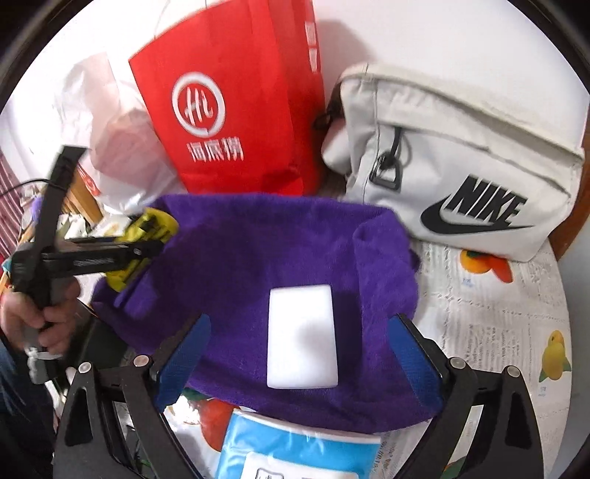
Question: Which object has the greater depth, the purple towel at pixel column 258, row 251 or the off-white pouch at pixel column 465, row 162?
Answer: The purple towel

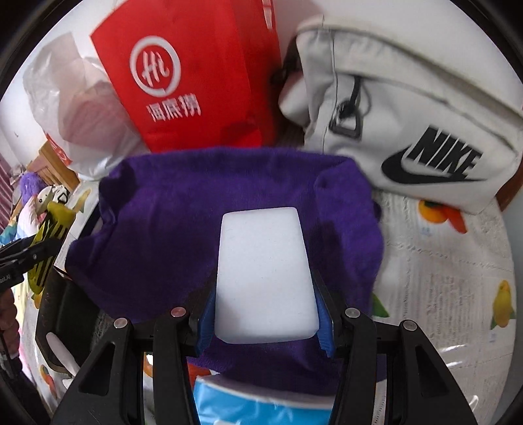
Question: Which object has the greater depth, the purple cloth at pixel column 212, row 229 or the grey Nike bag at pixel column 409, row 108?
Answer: The purple cloth

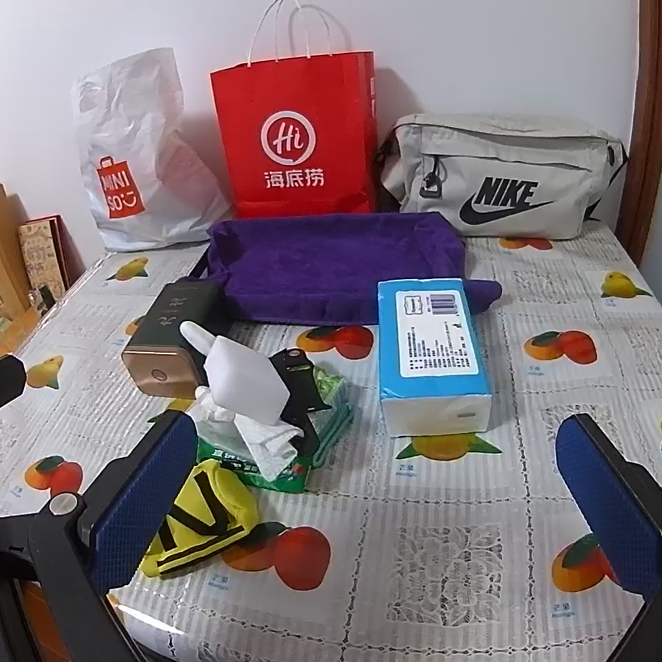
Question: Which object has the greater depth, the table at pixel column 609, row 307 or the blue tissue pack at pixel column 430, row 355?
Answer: The table

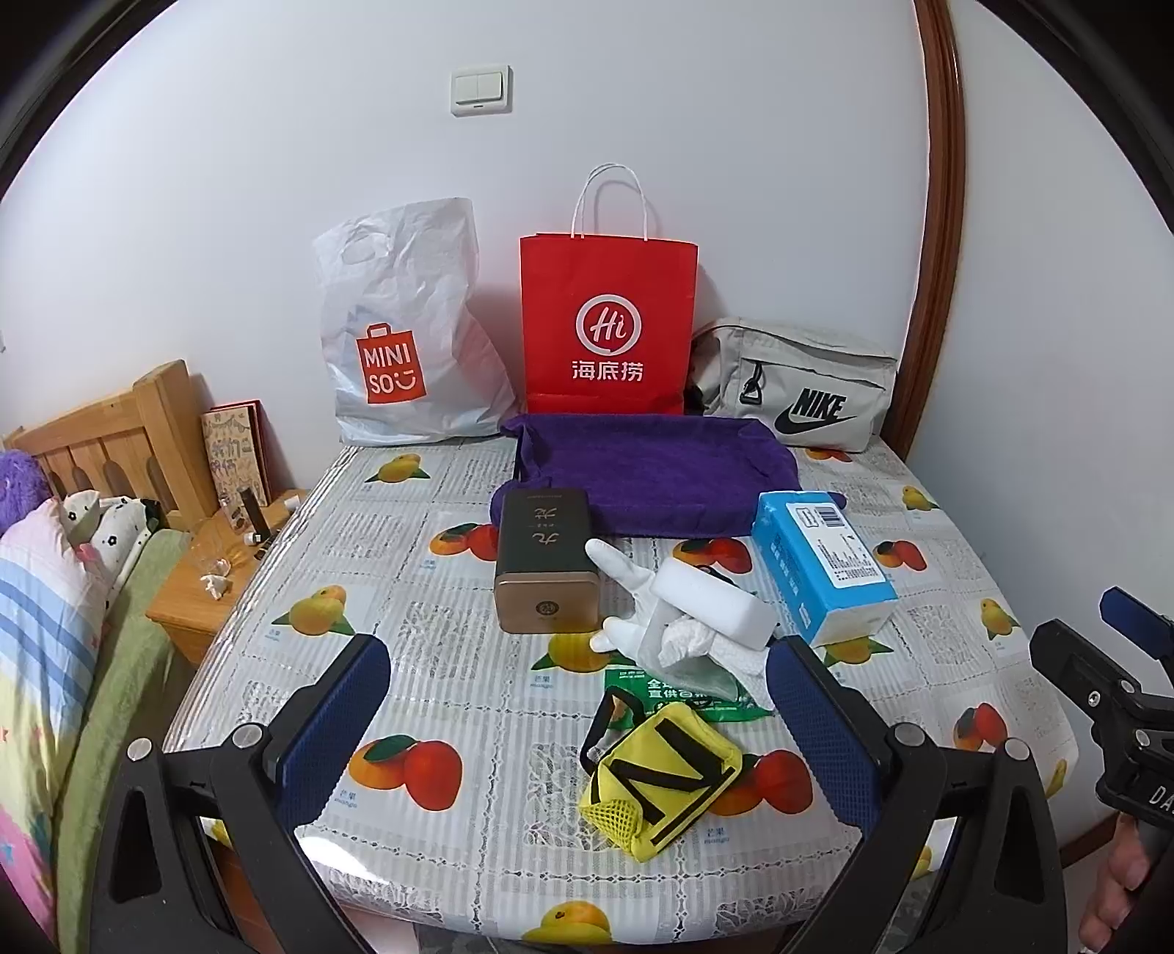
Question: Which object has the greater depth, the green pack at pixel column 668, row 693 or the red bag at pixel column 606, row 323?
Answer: The red bag

